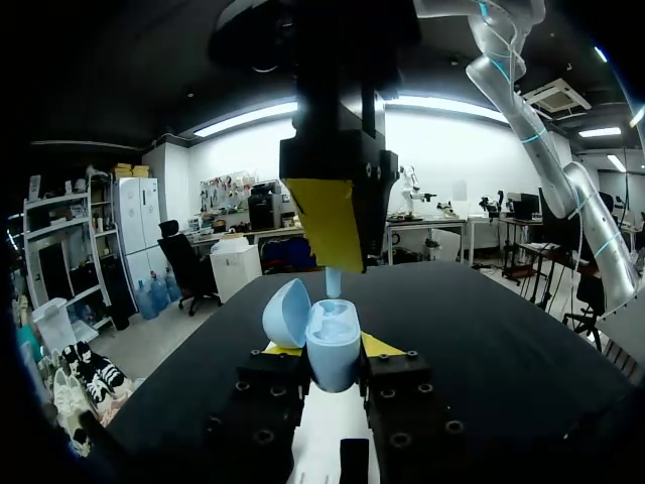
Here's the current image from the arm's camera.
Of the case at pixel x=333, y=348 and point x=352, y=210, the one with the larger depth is the case at pixel x=333, y=348.
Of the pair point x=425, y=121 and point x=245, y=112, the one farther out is point x=425, y=121.
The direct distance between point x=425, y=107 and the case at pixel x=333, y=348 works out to 3.76 meters.
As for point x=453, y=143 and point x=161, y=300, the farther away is point x=453, y=143.
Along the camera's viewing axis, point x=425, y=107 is 2.61 meters out.
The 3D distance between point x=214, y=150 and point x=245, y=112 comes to 1.12 meters.
